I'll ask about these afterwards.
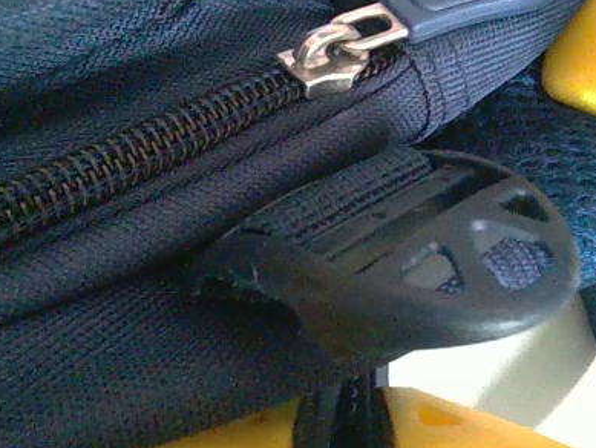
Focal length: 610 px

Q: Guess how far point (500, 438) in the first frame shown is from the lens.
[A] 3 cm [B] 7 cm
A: B
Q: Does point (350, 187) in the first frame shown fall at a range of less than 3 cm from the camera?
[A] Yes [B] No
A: B
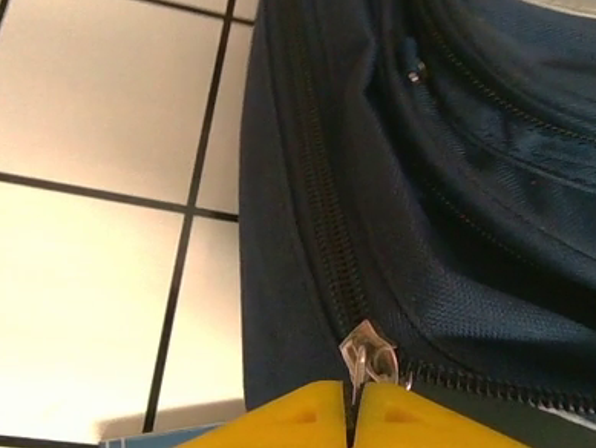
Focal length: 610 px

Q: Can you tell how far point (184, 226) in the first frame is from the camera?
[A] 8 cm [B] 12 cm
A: A
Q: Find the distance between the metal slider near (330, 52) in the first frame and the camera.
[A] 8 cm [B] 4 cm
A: A
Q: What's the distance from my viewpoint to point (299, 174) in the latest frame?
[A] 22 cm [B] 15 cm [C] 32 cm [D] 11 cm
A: B
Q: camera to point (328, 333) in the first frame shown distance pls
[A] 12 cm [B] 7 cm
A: B
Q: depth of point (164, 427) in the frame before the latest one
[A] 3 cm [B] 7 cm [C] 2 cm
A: B
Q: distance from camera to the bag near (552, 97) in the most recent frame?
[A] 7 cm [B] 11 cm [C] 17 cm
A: C
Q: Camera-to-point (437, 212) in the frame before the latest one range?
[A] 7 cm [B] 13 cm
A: A
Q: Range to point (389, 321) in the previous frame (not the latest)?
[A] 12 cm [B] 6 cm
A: B
